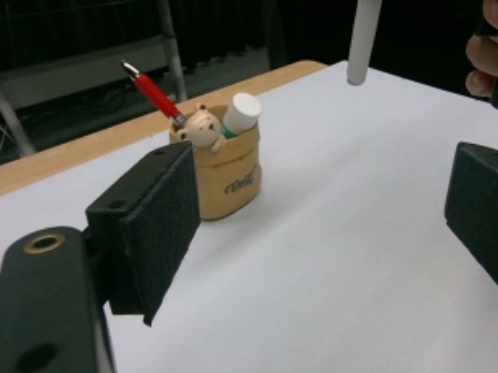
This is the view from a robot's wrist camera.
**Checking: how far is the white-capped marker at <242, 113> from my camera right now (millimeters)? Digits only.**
279

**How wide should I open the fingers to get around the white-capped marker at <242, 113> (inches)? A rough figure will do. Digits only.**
1

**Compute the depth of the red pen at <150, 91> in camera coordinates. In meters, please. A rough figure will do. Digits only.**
0.28

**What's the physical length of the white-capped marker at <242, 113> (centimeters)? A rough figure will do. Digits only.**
4

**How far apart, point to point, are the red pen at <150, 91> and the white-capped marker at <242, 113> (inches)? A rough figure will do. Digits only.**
3

